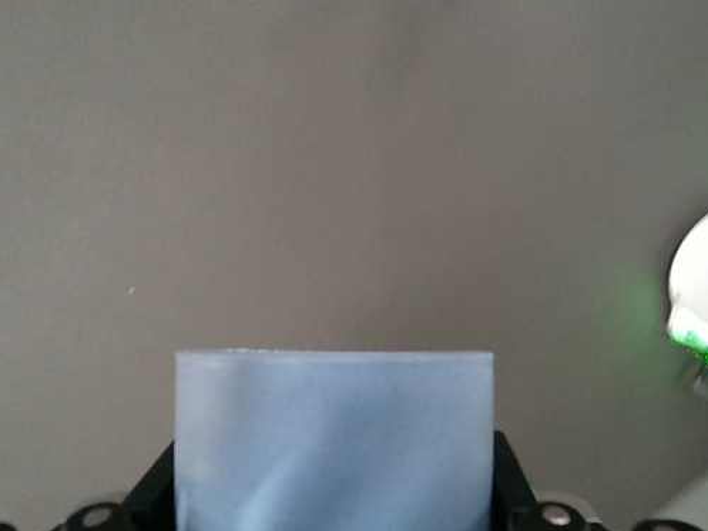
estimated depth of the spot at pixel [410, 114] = 49.8 cm.
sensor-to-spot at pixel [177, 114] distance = 49.2 cm.
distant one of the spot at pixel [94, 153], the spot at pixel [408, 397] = The spot at pixel [94, 153].
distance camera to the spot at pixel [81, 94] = 48.2 cm.
